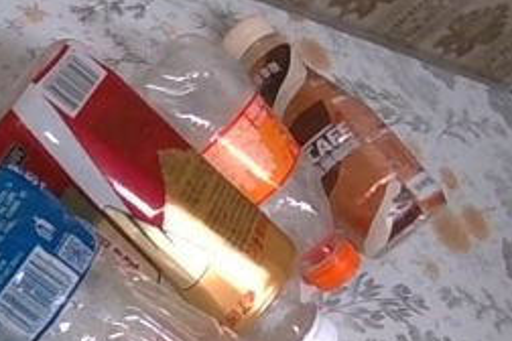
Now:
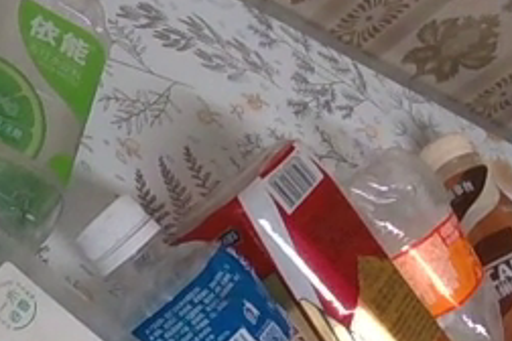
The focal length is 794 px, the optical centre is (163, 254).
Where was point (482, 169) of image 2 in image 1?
[285, 47]
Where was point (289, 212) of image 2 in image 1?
[72, 115]
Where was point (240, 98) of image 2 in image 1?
[16, 11]
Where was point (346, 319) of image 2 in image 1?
[157, 220]
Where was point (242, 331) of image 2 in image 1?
[37, 250]
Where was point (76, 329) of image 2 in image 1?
out of view
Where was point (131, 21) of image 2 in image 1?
out of view
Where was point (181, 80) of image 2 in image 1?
out of view
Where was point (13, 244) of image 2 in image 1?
out of view
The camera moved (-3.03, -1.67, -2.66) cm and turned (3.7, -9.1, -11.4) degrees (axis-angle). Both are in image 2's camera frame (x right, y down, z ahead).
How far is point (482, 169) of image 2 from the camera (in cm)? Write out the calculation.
Same point in image 1: (285, 47)
Lens distortion: small
Without the rotation = (285, 47) rotated by (-3.7, 9.1, 11.4) degrees = (450, 135)
Shift in y = 135 - 169 = -34 px
Pixels from centre = 135 - 254 = -119 px
Depth = (focal length × move down - pixels from centre × move ahead) / shift = (794 × (-1.67) - (-119) × (-2.66)) / (-34) = (-1325.98 - 316.54) / (-34) = -1642.52 / (-34) = 48.3 cm
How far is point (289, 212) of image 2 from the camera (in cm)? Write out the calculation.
Same point in image 1: (72, 115)
Lens distortion: small
Without the rotation = (72, 115) rotated by (-3.7, 9.1, 11.4) degrees = (222, 165)
Shift in x = 222 - 289 = -67 px
Pixels from centre = 222 - 163 = 59 px
Depth = (focal length × move right - pixels from centre × move ahead) / shift = (794 × (-3.03) - 59 × (-2.66)) / (-67) = (-2405.82 - (-156.94)) / (-67) = -2248.88 / (-67) = 33.6 cm
